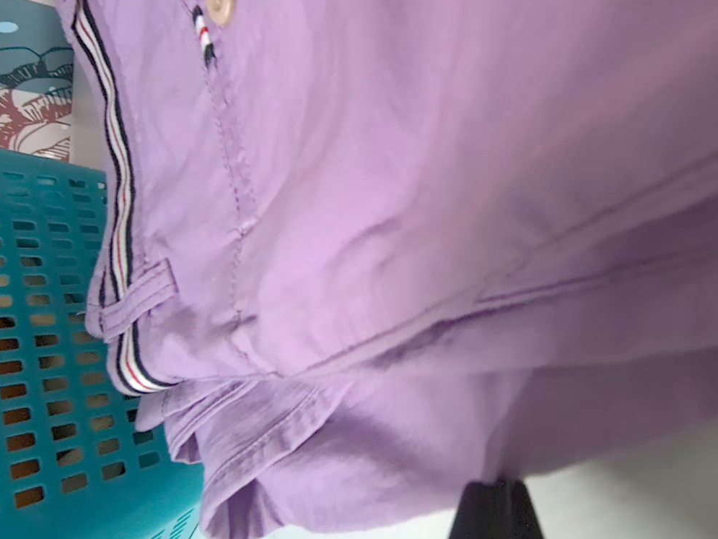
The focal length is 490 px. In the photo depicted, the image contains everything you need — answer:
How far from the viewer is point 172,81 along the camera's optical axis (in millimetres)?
197

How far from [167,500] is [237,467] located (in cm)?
8.0

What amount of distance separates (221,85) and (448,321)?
0.107 metres

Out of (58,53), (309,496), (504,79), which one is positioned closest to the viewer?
(504,79)

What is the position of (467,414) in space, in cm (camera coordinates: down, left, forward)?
(3.4, -2.8, 12.3)

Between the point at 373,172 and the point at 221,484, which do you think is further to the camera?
the point at 221,484

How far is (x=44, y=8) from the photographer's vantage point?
1.565 feet

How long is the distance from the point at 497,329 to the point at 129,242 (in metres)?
0.167

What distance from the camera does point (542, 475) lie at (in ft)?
0.344

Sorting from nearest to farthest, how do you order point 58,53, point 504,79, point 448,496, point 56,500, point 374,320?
point 504,79
point 374,320
point 448,496
point 56,500
point 58,53

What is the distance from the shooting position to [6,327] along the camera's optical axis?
0.833 ft

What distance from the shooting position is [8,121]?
543 mm

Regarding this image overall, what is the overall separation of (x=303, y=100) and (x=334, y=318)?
0.180 ft

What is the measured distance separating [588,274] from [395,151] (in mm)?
49

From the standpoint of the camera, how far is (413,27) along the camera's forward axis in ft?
0.329

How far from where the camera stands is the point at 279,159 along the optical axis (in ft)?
0.476

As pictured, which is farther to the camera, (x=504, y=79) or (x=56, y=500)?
(x=56, y=500)

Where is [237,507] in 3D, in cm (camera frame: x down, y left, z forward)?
(8.5, 4.3, 21.4)

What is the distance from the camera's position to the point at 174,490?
258 mm

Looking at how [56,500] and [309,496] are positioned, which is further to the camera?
[56,500]

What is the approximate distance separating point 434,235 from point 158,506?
8.34 inches

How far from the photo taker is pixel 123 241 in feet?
0.732

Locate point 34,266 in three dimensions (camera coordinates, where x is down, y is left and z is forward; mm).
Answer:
(-3, 145, 276)
